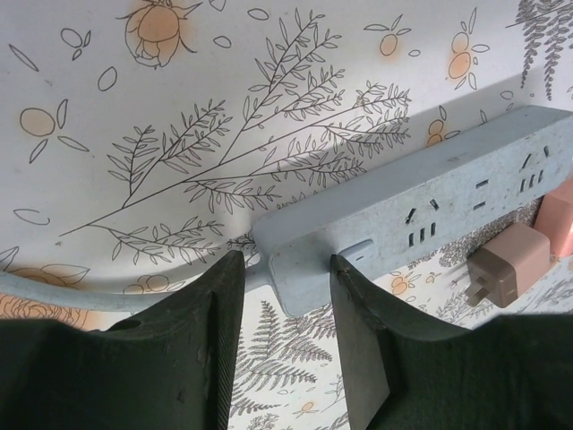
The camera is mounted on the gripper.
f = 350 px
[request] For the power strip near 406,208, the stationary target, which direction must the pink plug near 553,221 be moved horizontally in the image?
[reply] left
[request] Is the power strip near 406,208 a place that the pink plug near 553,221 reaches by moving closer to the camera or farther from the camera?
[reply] closer
